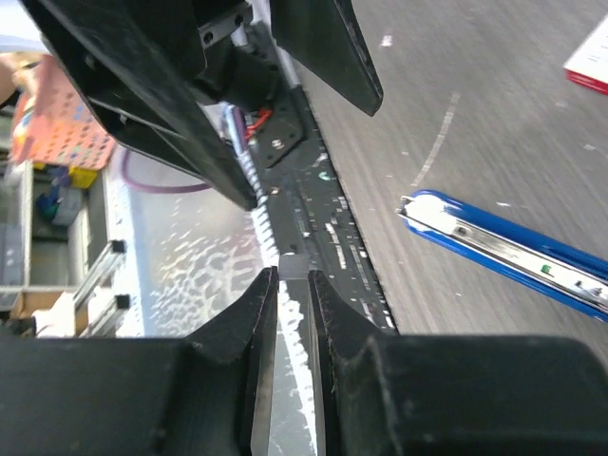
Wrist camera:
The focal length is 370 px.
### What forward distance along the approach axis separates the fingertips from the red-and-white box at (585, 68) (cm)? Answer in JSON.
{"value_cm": 13.3}

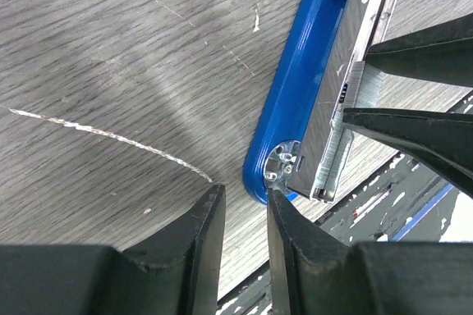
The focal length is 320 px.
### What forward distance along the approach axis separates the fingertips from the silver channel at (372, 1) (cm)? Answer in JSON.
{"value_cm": 5.1}

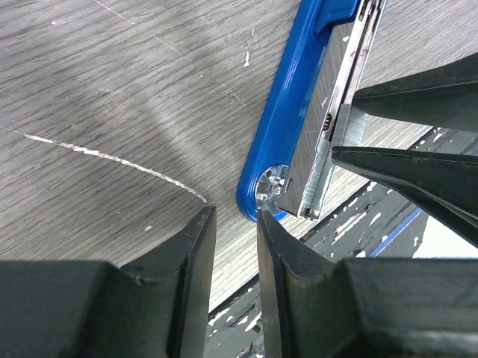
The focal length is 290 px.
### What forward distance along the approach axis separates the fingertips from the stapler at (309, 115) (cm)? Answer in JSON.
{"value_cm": 3.2}

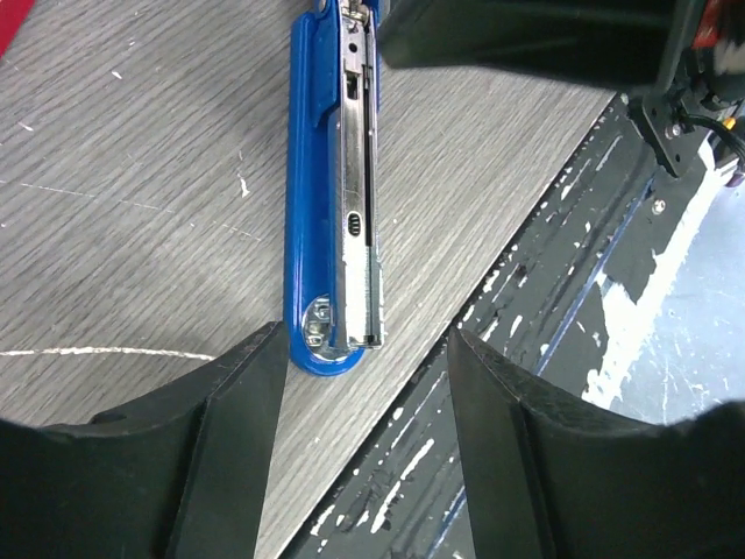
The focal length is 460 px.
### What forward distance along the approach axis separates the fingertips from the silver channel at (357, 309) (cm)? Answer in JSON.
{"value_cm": 1.9}

